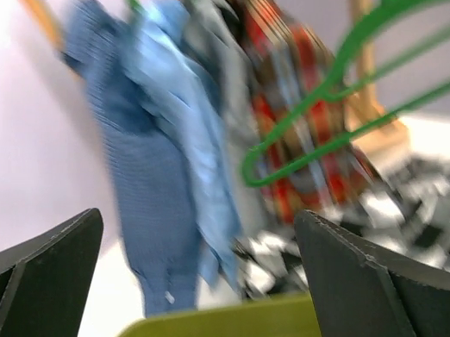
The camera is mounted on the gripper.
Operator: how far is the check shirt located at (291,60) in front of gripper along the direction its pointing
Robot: Roughly 266 millimeters
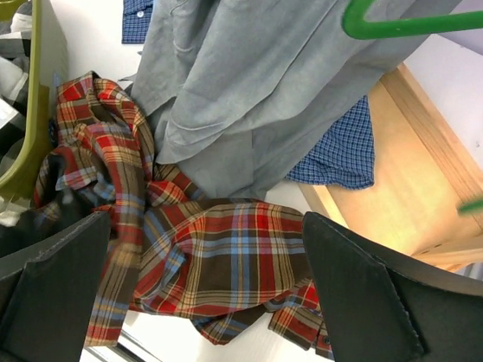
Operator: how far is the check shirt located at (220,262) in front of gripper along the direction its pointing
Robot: Roughly 98 millimeters
